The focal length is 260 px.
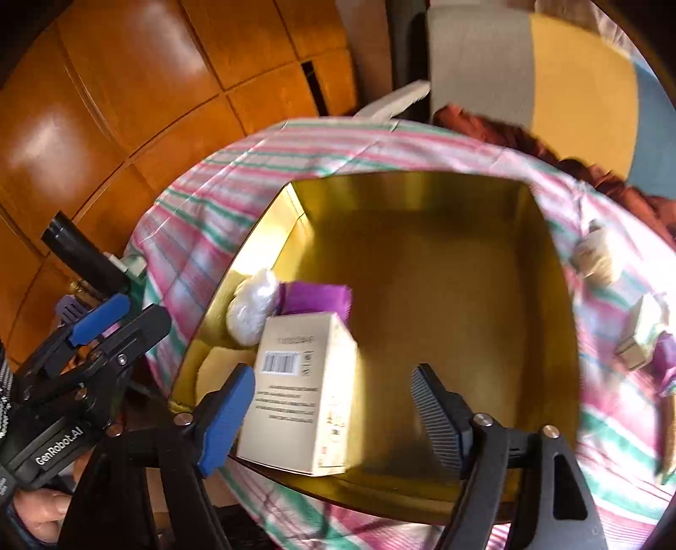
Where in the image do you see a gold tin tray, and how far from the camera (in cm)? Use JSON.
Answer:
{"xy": [545, 262], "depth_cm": 15.2}

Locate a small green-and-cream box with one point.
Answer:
[642, 334]

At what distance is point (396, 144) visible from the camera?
36.6 centimetres

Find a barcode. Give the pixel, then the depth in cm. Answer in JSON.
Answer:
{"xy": [282, 363], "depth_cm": 14.9}

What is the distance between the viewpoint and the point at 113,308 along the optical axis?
0.482 feet

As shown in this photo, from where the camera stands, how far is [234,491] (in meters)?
0.161

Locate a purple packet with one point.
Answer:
(668, 356)

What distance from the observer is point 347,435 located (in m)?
0.163

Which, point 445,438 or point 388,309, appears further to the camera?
point 388,309

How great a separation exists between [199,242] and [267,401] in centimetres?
31.1

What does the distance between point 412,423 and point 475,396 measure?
5.0 centimetres

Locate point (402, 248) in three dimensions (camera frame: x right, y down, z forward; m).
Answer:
(0.068, -0.046, 0.246)

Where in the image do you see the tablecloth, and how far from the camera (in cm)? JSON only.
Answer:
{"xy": [271, 152], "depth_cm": 49.6}

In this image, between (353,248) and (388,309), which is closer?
(388,309)

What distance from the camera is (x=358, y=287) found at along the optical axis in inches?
9.30

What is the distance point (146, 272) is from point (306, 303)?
33.8cm

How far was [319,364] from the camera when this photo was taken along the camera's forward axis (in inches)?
5.59

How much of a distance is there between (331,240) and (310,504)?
252 mm

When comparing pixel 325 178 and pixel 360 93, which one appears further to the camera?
pixel 360 93

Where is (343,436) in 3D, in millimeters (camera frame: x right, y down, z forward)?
(7, 94, 154)

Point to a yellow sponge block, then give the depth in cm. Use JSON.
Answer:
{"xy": [216, 364], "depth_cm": 18.5}

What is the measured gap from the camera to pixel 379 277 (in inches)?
9.26

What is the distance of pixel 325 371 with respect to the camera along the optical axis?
5.48 inches
